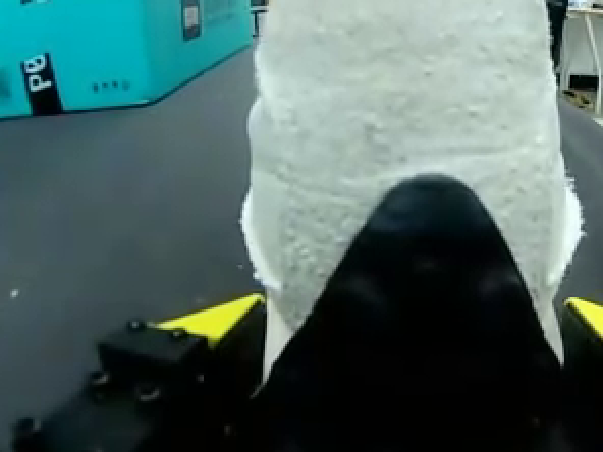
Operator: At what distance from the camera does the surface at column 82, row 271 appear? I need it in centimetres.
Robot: 18.0
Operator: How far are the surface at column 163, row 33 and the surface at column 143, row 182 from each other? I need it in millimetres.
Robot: 247
